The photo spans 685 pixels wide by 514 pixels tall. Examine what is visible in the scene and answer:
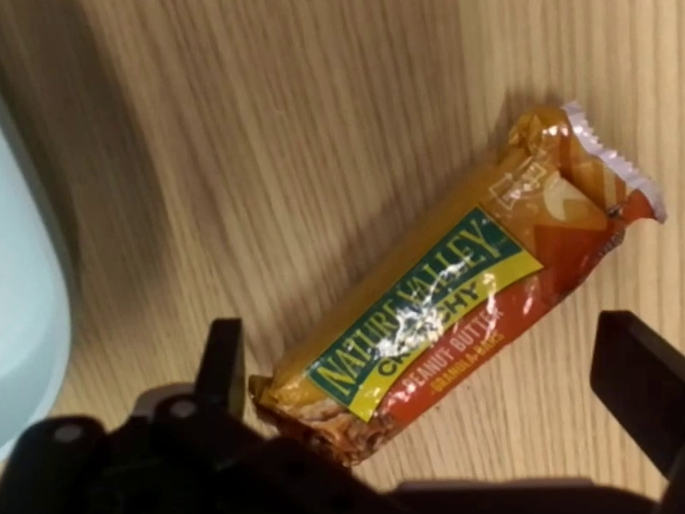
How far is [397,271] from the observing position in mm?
177

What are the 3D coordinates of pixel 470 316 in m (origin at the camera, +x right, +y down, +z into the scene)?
(0.034, 0.016, 0.177)

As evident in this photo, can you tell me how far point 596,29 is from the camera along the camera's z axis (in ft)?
0.58

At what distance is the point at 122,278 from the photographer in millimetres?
197

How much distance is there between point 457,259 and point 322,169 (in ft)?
0.15

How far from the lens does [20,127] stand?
180 millimetres

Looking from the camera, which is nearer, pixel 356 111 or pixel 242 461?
pixel 242 461

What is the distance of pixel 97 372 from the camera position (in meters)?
0.21

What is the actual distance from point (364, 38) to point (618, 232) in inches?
3.31

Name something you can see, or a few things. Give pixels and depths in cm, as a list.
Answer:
- granola bar (426, 326): 17.8 cm

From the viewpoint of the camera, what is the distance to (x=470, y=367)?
0.18m

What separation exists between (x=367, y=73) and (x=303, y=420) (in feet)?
0.33

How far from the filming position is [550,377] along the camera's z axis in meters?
0.21

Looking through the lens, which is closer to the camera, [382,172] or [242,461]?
[242,461]

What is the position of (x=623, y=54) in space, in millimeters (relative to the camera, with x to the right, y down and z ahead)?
(74, -54, 179)

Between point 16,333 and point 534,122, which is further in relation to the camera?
point 16,333

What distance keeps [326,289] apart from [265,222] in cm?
2.9

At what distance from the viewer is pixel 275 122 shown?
0.18 meters
